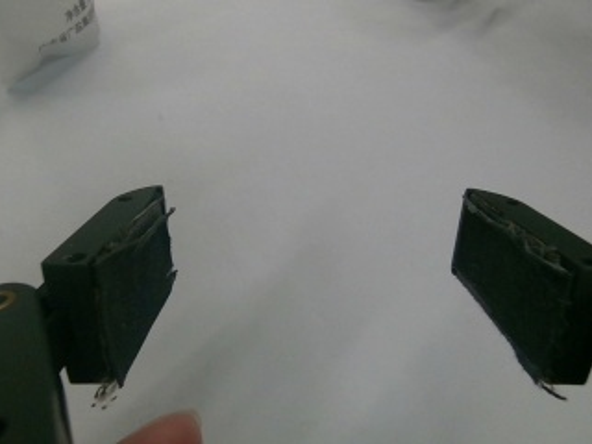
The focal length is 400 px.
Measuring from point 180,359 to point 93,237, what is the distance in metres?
0.082

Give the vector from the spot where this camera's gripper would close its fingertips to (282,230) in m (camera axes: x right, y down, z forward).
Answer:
(-0.008, 0.008, 0.072)

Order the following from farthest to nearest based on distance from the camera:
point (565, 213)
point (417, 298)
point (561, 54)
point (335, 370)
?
1. point (561, 54)
2. point (565, 213)
3. point (417, 298)
4. point (335, 370)

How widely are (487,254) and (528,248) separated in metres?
0.010

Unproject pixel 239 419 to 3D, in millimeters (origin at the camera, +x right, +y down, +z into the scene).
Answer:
(-19, 67, 135)

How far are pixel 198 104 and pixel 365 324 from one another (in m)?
0.143

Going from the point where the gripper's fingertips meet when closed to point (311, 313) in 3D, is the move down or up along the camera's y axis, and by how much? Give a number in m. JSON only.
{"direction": "down", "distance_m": 0.041}

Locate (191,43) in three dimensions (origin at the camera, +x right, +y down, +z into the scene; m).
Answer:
(-0.064, -0.110, 0.245)

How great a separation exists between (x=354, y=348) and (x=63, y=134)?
0.545ft

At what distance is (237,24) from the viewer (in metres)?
0.263

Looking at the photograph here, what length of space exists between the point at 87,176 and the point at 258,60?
12.6cm

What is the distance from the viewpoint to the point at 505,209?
0.087m

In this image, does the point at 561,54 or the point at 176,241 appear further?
the point at 561,54

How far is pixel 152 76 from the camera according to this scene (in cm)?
22.2

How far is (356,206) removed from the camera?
19.4 centimetres

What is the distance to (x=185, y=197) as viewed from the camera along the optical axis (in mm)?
181

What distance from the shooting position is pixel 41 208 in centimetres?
16.6

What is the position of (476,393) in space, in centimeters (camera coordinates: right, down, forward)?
(6.8, 6.5, 15.3)

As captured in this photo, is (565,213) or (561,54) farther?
(561,54)

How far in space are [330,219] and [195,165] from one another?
0.070 meters

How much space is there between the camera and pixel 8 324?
62 mm

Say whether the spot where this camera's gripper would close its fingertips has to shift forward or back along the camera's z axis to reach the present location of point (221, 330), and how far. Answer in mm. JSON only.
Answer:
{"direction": "forward", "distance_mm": 43}

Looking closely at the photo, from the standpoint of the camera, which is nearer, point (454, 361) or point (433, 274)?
point (454, 361)

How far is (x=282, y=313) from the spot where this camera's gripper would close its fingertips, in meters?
0.065

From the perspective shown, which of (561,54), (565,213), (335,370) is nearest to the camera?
(335,370)

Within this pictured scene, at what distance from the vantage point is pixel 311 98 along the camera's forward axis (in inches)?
9.18

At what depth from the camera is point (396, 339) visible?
0.160 metres
